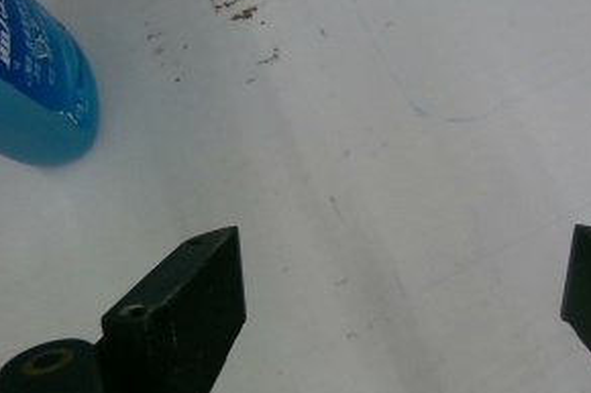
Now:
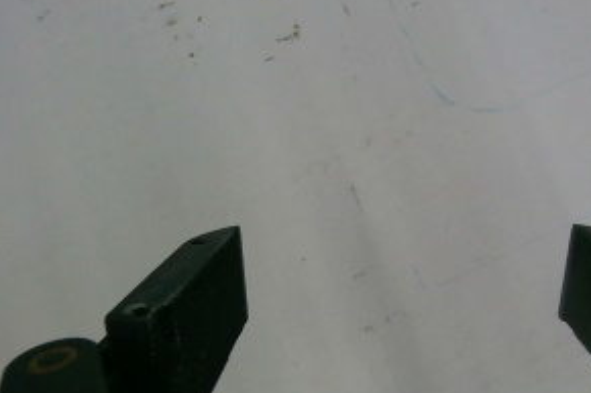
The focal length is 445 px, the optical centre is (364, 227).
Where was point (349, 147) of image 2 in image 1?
[328, 159]
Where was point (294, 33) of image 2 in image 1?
[274, 56]
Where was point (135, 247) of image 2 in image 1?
[123, 262]
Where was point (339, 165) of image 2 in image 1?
[319, 177]
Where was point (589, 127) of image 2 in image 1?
[563, 131]
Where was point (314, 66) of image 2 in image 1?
[294, 85]
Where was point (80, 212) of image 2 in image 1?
[71, 231]
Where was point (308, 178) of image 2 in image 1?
[290, 190]
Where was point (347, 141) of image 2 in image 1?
[326, 154]
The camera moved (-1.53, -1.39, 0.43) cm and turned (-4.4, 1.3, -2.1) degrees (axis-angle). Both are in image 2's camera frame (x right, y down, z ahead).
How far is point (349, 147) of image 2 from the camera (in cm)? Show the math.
Same point in image 1: (328, 159)
Lens distortion: small
With the camera's turn undone = (328, 159) rotated by (4.4, -1.3, 2.1) degrees = (320, 122)
Shift in x = 320 - 349 = -29 px
Pixels from centre = 320 - 364 = -44 px
Depth = (focal length × move right - pixels from centre × move ahead) / shift = (445 × (-1.53) - (-44) × 0.43) / (-29) = (-680.85 - (-18.92)) / (-29) = -661.93 / (-29) = 22.8 cm
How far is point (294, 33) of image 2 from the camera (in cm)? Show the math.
Same point in image 1: (274, 56)
Lens distortion: small
With the camera's turn undone = (274, 56) rotated by (4.4, -1.3, 2.1) degrees = (267, 11)
Shift in x = 267 - 294 = -27 px
Pixels from centre = 267 - 364 = -97 px
Depth = (focal length × move right - pixels from centre × move ahead) / shift = (445 × (-1.53) - (-97) × 0.43) / (-27) = (-680.85 - (-41.71)) / (-27) = -639.14 / (-27) = 23.7 cm
